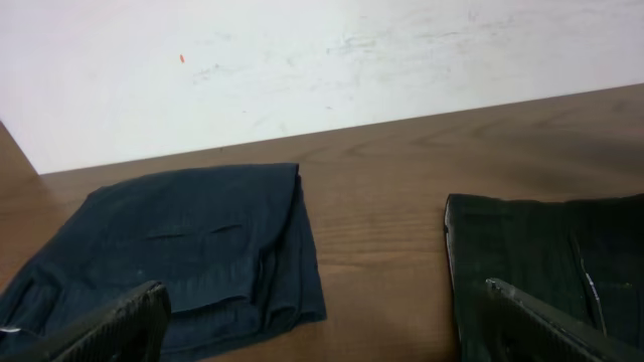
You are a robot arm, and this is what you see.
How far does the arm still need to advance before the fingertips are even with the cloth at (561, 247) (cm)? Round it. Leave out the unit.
16
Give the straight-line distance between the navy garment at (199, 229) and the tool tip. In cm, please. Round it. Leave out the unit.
25
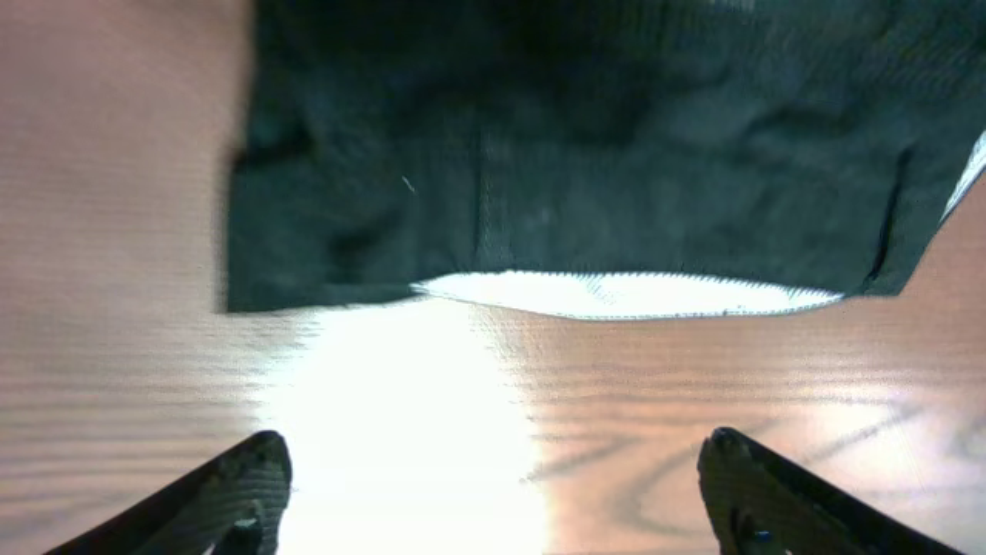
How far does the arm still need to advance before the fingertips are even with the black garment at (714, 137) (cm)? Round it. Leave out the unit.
12
